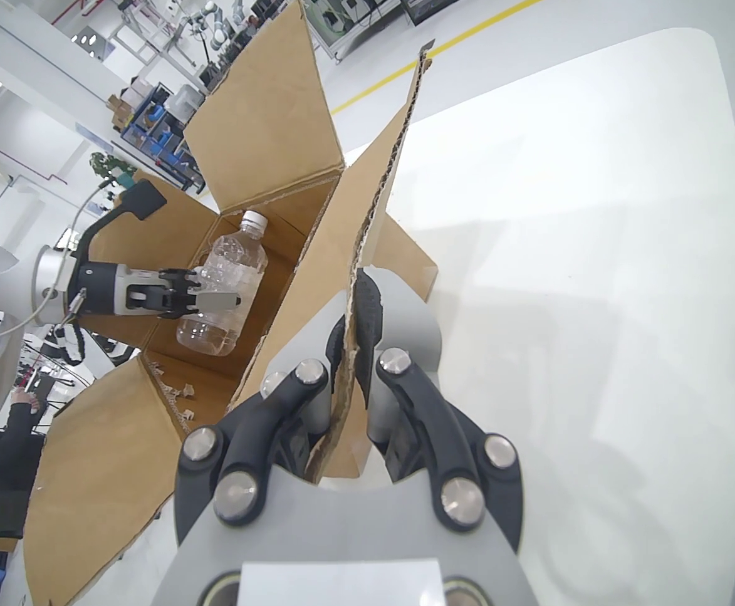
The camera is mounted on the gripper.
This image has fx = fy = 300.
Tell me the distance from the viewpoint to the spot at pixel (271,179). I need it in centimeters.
About 31.2 centimeters.
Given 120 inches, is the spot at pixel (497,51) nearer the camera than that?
Yep.
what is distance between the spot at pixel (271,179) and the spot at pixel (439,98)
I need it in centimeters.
About 169.9 centimeters.
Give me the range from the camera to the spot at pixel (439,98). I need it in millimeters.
About 1594 millimeters.
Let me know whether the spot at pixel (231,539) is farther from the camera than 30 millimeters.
Yep.
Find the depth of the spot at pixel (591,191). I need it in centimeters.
About 26.0 centimeters.
